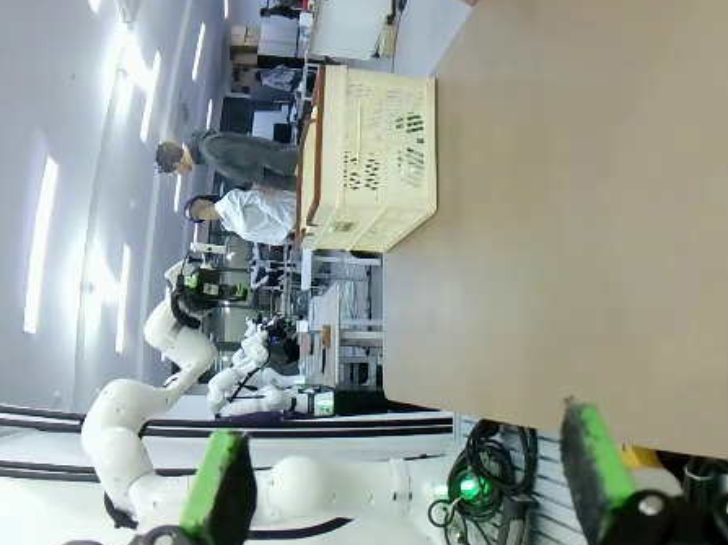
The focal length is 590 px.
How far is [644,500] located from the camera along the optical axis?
95 mm

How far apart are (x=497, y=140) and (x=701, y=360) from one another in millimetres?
442

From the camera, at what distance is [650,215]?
41.8 centimetres

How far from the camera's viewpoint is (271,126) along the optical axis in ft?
20.920

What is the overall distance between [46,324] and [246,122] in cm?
336.8

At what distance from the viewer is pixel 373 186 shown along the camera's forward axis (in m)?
0.940

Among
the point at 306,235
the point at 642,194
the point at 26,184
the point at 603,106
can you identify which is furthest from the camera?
the point at 26,184

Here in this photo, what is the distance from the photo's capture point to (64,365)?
389.5cm

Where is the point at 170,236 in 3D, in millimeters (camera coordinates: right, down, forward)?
(-2195, -398, 6392)

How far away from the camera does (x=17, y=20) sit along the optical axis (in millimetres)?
2921

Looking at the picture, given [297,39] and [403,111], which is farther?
[297,39]

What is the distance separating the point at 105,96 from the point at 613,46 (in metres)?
4.862

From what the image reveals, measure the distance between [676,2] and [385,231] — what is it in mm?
779

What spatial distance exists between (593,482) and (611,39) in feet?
1.555

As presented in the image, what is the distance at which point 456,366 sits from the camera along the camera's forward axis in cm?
83.3

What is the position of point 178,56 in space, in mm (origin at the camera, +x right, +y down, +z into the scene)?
(-1958, -2226, 5616)

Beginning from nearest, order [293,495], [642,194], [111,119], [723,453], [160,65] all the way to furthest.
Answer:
[723,453] → [642,194] → [293,495] → [111,119] → [160,65]

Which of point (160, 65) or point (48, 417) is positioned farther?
point (160, 65)

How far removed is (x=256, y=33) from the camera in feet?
18.888

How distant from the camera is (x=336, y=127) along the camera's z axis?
930 mm

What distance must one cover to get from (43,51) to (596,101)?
153.55 inches

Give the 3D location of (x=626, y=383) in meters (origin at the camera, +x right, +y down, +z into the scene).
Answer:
(0.213, 0.092, 0.442)

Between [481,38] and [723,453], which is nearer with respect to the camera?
[723,453]
